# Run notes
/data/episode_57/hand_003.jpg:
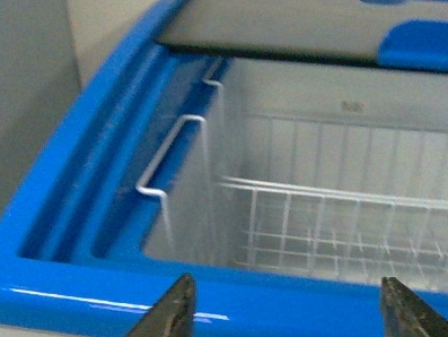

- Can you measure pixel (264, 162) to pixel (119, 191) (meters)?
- roughly 0.476 m
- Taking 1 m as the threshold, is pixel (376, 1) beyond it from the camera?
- no
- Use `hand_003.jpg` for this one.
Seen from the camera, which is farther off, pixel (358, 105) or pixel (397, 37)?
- pixel (358, 105)
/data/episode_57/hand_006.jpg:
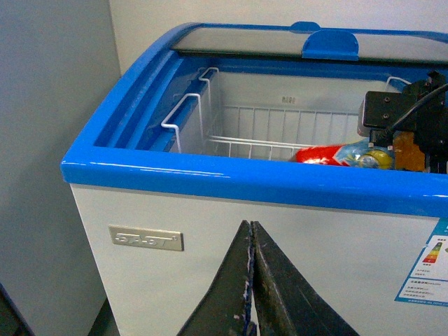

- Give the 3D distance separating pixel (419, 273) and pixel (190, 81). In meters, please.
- roughly 0.416 m
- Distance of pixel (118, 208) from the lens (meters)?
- roughly 0.253 m
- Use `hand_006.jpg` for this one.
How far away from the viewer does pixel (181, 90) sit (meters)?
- roughly 0.432 m
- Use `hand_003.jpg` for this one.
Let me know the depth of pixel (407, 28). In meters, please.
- roughly 0.380 m
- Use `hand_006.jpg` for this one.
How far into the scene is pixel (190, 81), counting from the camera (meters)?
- roughly 0.487 m
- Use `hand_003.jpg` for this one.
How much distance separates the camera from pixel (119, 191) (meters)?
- roughly 0.308 m
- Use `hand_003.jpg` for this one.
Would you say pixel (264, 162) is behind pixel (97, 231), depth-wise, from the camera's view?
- yes
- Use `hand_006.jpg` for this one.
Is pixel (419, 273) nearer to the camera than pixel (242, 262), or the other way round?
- pixel (242, 262)
